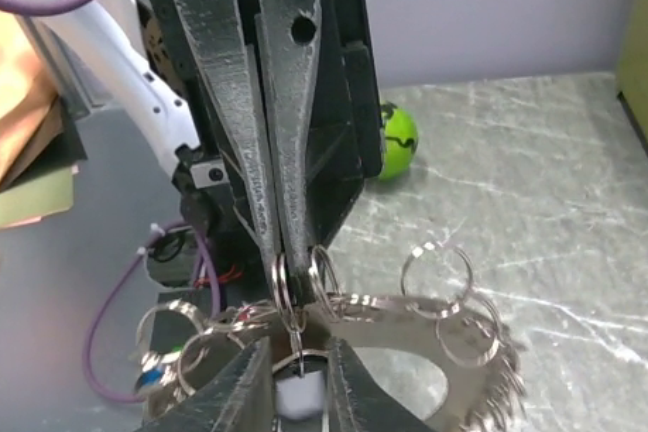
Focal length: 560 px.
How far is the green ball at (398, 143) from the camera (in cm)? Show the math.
True span ≈ 6.9 cm
Edge pixels: (398, 176), (400, 108)
Apparent span = sqrt((400 - 398)^2 + (176 - 108)^2) = 68 px
Distance from the camera = focal length * true span / apparent span = 560 * 6.9 / 68 = 56.8 cm
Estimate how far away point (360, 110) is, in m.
0.20
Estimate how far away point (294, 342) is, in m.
0.16
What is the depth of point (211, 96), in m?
0.17
